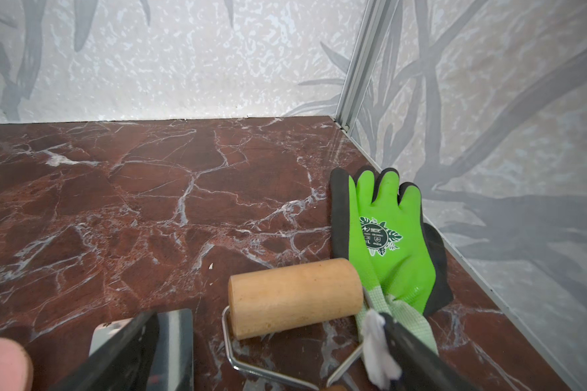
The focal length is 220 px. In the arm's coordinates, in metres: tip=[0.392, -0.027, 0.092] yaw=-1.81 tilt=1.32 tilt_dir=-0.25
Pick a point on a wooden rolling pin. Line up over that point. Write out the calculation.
Wooden rolling pin: pixel (281, 298)
Spot straight below the gripper: (255, 376)
Error right in the image ≈ 0.015 m
Error up in the image ≈ 0.031 m
Image right, in the arm's axes = (cos(yaw), sin(yaw)) = (cos(-1.81), sin(-1.81)) = (-0.237, -0.972)
Image up, in the arm's axes = (-sin(yaw), cos(yaw)) = (0.972, -0.237)
Move = error right × image right + error up × image up = 0.015 × (-0.237, -0.972) + 0.031 × (0.972, -0.237) = (0.027, -0.022) m
Goal = tip + move = (0.392, -0.027) + (0.027, -0.022) = (0.419, -0.049) m
Length of the move = √(0.027² + (-0.022)²) = 0.035 m
Lined up already (within 0.02 m)? 0.035 ≥ 0.02, so no
